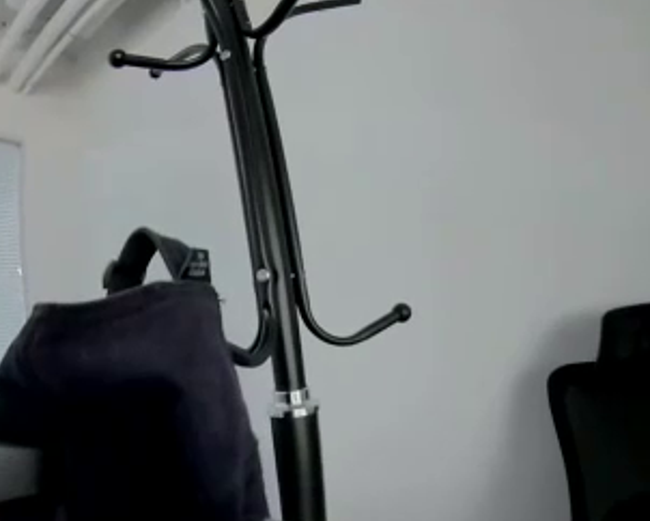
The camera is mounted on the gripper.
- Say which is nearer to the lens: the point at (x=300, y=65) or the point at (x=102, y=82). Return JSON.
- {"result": "point at (x=300, y=65)"}
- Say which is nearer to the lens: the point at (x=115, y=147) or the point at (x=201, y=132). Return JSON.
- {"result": "point at (x=201, y=132)"}
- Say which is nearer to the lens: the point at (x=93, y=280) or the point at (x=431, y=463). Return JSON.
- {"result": "point at (x=431, y=463)"}
